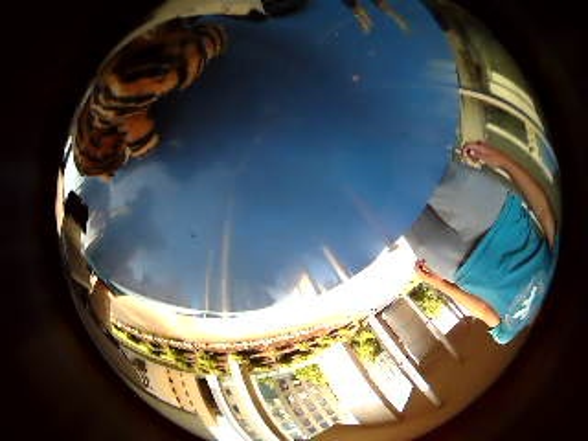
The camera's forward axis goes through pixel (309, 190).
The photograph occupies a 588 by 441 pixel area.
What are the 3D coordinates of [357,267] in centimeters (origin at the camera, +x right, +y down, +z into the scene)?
(13.1, 15.8, 32.2)

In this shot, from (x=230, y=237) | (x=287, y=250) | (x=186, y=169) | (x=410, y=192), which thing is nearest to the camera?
(x=186, y=169)

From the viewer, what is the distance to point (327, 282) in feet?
0.99

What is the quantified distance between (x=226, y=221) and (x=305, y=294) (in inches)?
10.59

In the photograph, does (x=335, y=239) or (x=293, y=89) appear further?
(x=335, y=239)

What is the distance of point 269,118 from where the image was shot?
103 millimetres

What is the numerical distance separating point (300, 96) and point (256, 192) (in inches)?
3.87

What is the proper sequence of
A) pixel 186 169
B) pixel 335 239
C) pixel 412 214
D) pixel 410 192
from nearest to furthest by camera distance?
pixel 186 169 → pixel 335 239 → pixel 410 192 → pixel 412 214

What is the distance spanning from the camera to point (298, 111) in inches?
4.26

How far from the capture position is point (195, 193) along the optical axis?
107mm

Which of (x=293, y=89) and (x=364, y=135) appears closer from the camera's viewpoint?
(x=293, y=89)

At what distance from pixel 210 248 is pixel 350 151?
200 millimetres

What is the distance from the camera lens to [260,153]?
4.52 inches

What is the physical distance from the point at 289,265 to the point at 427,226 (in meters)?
0.52

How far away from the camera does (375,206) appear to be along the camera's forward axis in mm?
221

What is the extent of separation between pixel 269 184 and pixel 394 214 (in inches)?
10.30

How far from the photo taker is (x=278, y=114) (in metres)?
0.10

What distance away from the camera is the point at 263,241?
0.543 feet

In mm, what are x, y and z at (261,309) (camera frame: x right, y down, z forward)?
(-101, 240, 262)

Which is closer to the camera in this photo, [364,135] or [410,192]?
[364,135]

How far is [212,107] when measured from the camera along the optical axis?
80 millimetres

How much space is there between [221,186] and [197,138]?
0.156 feet

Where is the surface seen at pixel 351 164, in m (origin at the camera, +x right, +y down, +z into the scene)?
(0.056, -0.049, 0.159)
